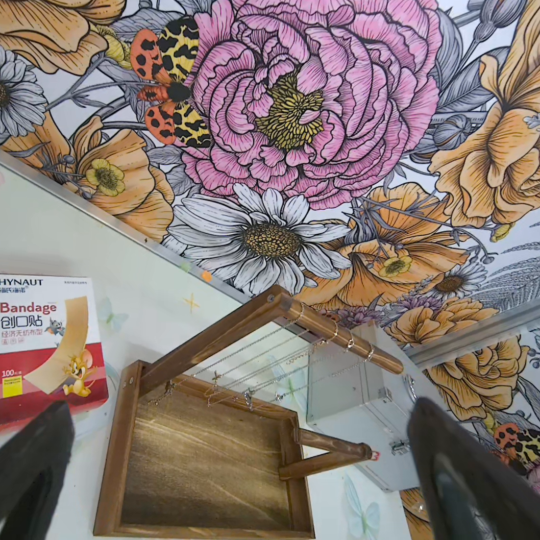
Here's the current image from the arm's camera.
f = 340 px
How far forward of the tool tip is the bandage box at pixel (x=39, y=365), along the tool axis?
About 172 mm, forward only.
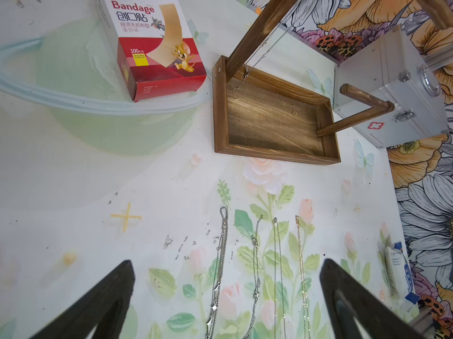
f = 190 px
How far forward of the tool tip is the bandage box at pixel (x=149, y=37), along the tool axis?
About 232 mm, forward only.
